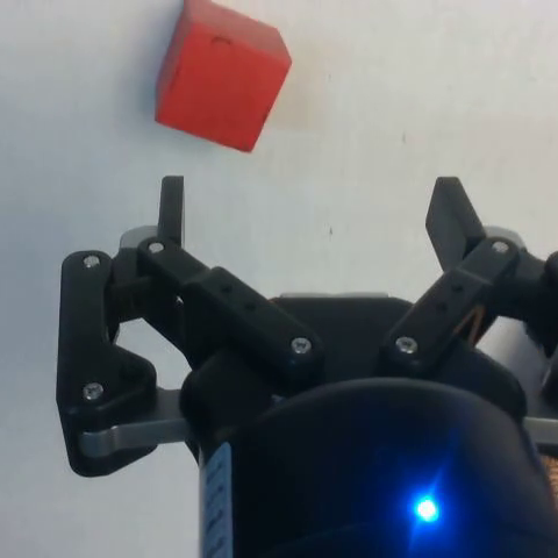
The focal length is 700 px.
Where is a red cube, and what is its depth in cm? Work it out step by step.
Position in the image: (227, 61)
Edges: (167, 55), (277, 94)
Span in the image = sqrt((277 - 167)^2 + (94 - 55)^2) = 117 px
Real span ≈ 5.8 cm
Distance = focal length * real span / span in the image = 700 * 5.8 / 117 = 34.7 cm
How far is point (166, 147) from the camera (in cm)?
39.7
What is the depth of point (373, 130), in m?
0.40
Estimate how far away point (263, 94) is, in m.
0.33
